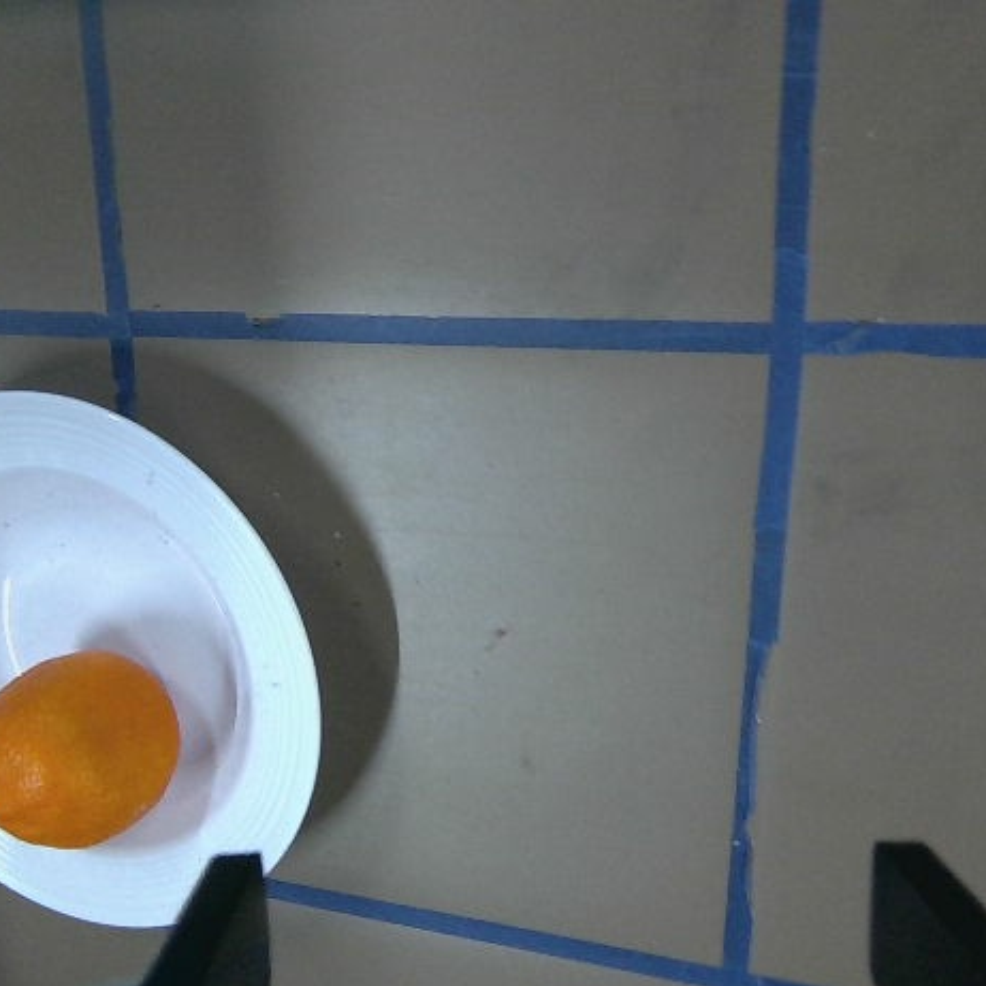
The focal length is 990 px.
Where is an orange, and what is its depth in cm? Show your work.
Location: (73, 748)
Endpoints: (8, 685), (140, 816)
Apparent size = √((140 - 8)² + (816 - 685)²) = 186 px
True size ≈ 6.9 cm
Distance = focal length · true size / apparent size = 990 · 6.9 / 186 = 36.7 cm
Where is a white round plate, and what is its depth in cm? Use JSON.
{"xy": [26, 528], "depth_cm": 40.4}
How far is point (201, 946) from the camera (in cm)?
11.9
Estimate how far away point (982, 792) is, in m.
0.330
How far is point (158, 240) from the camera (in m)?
0.365
